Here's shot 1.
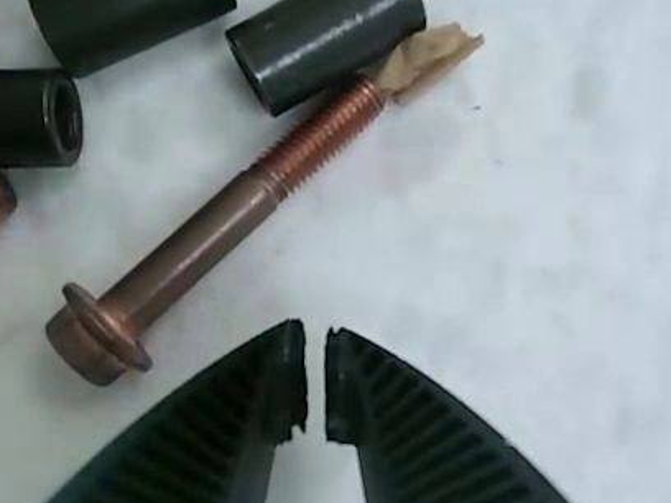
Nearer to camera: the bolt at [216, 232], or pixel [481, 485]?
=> pixel [481, 485]
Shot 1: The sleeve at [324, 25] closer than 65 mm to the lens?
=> Nope
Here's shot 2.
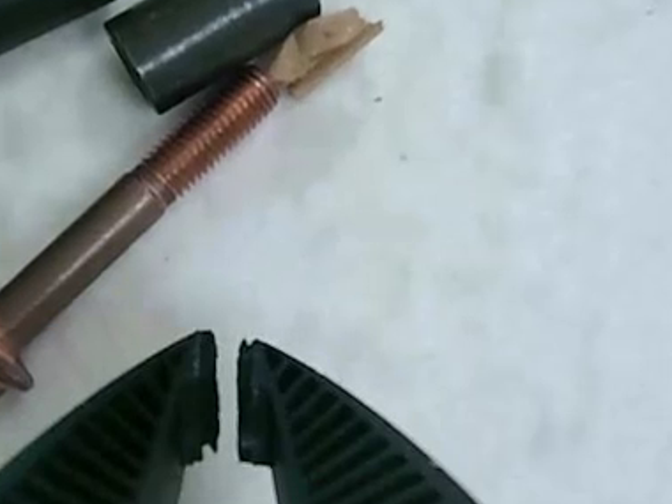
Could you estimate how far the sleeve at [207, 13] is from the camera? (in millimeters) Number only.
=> 136
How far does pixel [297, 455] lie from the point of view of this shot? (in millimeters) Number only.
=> 106
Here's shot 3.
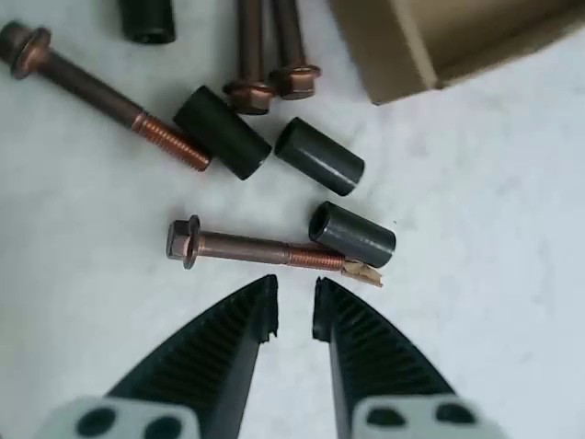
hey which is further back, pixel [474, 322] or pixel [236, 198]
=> pixel [474, 322]
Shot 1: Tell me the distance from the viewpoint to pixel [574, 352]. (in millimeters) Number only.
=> 145
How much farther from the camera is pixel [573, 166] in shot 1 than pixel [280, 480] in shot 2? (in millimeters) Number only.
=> 43
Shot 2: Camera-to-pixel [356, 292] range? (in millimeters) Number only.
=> 149
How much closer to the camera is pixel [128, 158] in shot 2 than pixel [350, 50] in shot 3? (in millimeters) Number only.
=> 29
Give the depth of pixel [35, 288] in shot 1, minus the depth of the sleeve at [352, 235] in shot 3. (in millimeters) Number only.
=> -25
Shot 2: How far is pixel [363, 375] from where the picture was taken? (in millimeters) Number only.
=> 147
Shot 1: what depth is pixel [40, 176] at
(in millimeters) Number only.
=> 152
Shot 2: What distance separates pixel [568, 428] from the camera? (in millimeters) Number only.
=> 148
